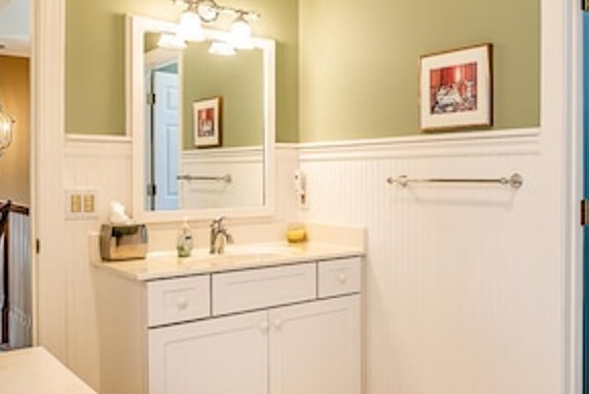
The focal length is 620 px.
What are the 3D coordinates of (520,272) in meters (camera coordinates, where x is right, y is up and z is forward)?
(0.82, -0.28, 2.14)

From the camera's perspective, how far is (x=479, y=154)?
2.27 meters

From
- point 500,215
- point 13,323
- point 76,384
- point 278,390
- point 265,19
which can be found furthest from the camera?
point 13,323

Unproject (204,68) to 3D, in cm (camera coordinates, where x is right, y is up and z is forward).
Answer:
(-39, 60, 304)

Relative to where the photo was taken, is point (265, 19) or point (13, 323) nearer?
point (265, 19)

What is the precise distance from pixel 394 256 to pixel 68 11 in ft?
5.42

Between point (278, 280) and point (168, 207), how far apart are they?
659 millimetres

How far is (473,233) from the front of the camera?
2.32 metres

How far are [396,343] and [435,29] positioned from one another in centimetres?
136

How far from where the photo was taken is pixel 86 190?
2782 millimetres

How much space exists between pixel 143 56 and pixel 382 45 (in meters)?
1.02

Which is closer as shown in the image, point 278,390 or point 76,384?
point 76,384

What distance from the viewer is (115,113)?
2.84 metres

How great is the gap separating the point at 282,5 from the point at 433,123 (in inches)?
47.1

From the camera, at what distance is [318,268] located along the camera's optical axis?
2.75 m

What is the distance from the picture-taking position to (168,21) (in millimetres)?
2926

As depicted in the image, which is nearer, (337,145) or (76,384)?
(76,384)

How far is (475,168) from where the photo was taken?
2293 millimetres

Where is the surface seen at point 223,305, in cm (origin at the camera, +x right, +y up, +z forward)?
(-25, -41, 253)

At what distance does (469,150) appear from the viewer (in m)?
2.31

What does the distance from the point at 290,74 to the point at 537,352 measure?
189 cm

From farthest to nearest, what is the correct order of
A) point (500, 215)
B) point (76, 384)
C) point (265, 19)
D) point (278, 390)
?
point (265, 19), point (278, 390), point (500, 215), point (76, 384)

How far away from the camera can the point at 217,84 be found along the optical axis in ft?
10.1
